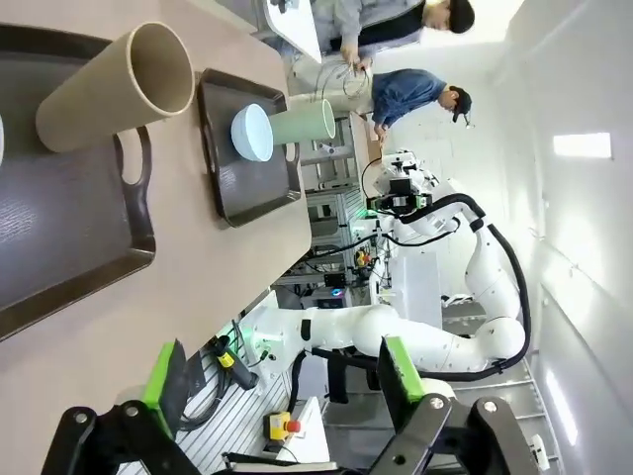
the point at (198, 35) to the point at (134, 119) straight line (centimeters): 44.9
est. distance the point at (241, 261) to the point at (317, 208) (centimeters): 221.6
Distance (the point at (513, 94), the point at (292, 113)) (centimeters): 407.1
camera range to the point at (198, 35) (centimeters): 58.8
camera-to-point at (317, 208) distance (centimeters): 287.1
